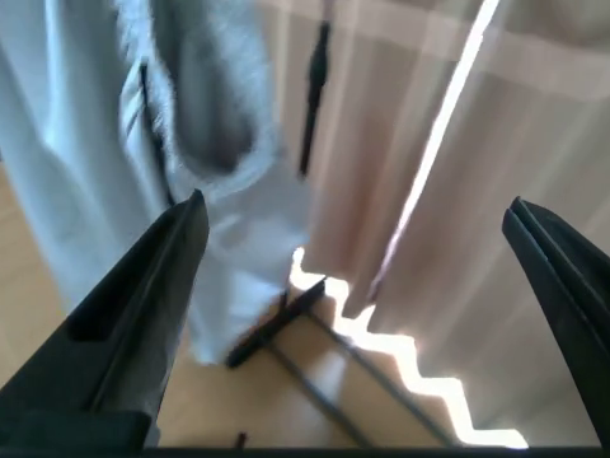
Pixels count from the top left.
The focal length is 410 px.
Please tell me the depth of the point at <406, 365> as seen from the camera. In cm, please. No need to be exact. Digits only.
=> 114
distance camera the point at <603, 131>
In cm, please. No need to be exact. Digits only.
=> 54
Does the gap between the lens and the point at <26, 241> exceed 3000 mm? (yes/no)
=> no
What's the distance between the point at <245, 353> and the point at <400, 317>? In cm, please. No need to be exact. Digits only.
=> 44
